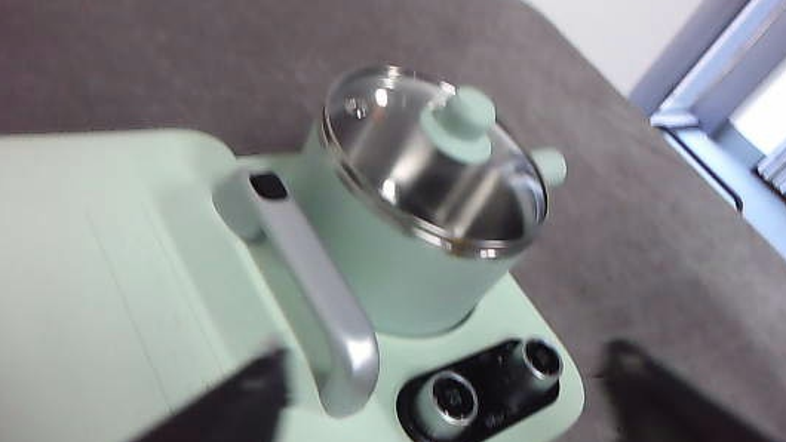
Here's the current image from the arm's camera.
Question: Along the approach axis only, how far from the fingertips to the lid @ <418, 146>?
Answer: The lid @ <418, 146> is 0.264 meters ahead.

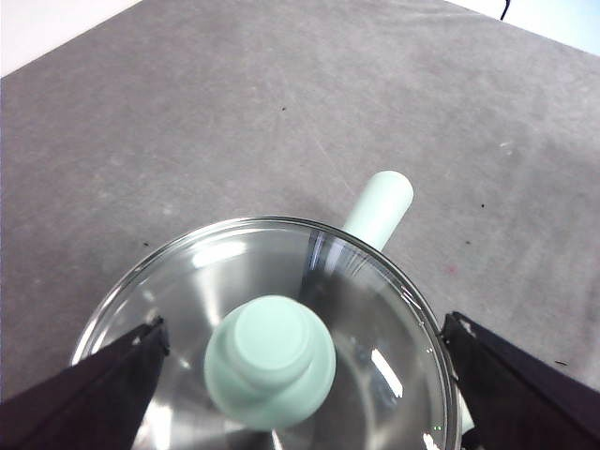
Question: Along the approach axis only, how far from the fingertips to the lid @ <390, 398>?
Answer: The lid @ <390, 398> is 0.038 meters ahead.

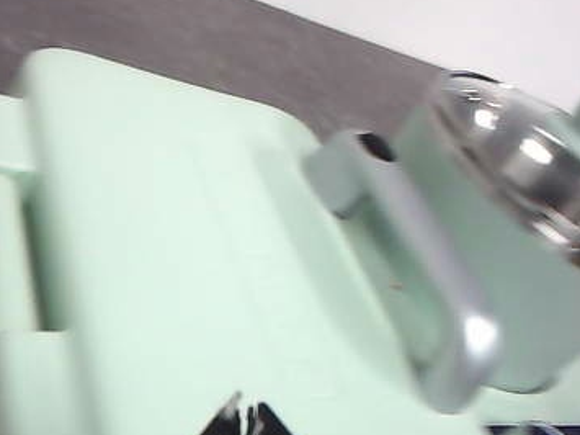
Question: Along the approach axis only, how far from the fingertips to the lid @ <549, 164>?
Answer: The lid @ <549, 164> is 0.236 meters ahead.

